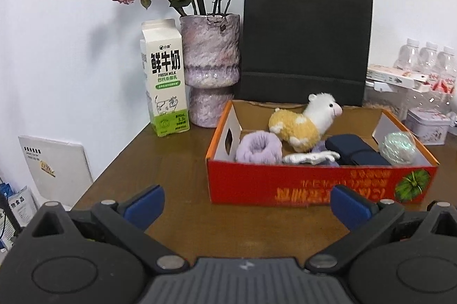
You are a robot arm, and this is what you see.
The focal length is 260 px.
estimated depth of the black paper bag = 0.468 meters
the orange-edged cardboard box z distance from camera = 0.324 meters
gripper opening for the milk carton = 0.077 meters
